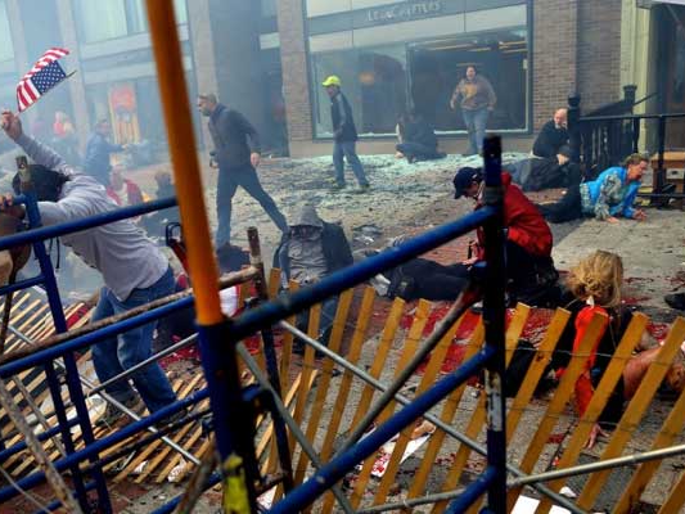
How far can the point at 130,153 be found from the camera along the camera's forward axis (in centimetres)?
2256

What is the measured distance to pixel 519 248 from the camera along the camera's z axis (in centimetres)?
543

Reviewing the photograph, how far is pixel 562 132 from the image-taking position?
10788mm

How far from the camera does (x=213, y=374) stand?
1153 millimetres

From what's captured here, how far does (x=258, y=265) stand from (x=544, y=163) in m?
8.59

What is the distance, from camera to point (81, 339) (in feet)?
7.42

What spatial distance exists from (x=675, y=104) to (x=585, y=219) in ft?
21.1

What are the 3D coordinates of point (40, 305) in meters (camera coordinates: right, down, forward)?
(-3.15, 0.50, 6.72)

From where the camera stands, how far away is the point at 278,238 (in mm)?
9668

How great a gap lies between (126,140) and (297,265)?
68.7 ft

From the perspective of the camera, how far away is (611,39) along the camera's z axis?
14.0 m

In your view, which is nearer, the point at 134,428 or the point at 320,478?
the point at 320,478

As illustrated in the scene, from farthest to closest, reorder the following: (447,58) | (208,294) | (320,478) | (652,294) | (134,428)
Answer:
(447,58)
(652,294)
(134,428)
(320,478)
(208,294)

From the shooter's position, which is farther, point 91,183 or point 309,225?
point 309,225

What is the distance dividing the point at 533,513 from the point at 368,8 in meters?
16.6

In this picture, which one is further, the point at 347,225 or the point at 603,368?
the point at 347,225

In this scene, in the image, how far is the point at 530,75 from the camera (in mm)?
15220

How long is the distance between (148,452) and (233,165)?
5.69m

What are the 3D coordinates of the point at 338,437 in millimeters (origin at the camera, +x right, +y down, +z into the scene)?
(-24, 1086, 3920)

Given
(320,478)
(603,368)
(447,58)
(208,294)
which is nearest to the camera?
(208,294)

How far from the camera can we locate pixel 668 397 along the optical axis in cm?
397

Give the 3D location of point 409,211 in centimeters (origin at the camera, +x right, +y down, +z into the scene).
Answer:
(106, -73, 1041)

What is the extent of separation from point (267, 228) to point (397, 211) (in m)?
2.10
